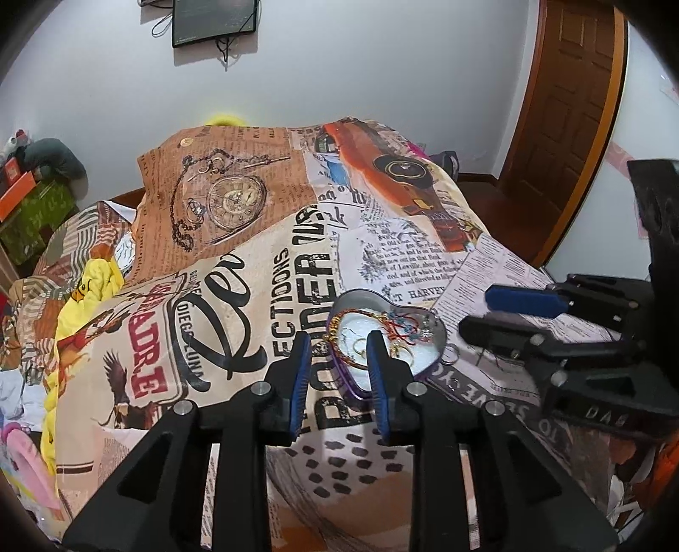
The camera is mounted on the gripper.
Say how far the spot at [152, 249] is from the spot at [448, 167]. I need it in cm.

155.4 cm

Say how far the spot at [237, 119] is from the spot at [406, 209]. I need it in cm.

108.5 cm

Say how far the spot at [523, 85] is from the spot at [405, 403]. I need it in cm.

231.8 cm

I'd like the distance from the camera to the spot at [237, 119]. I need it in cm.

Somewhere near 109.3 cm.

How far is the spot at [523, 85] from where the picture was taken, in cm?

Around 121.0 cm.

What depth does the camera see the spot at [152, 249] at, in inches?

Estimated at 17.0 in.

